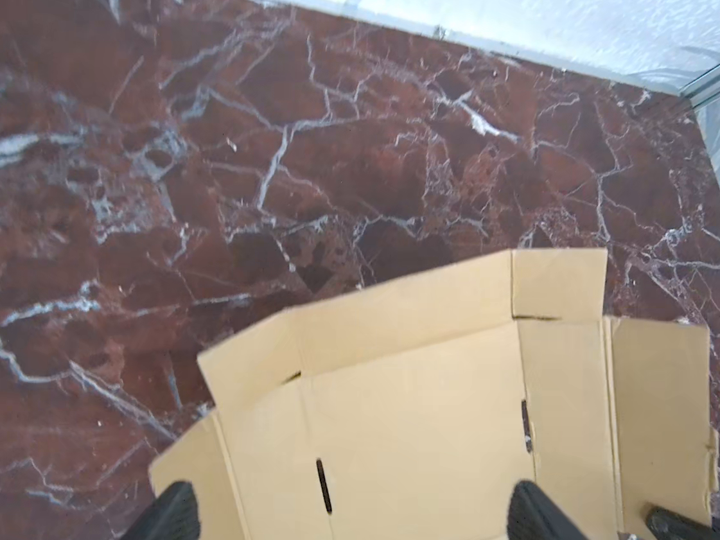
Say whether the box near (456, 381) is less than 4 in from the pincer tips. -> no
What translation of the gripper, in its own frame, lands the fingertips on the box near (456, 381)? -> right by 2.8 in; down by 4.3 in; forward by 6.4 in
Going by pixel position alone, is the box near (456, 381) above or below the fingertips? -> above
